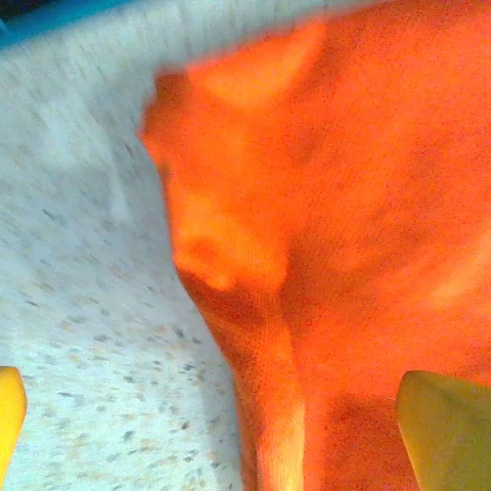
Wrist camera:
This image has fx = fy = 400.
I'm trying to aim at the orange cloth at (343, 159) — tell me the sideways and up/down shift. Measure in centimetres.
4.2 cm right, 4.0 cm up
